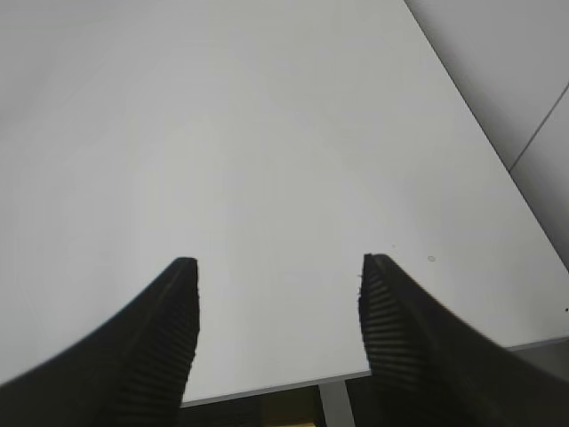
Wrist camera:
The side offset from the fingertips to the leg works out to 0.05m to the right.
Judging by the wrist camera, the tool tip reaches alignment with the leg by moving down.
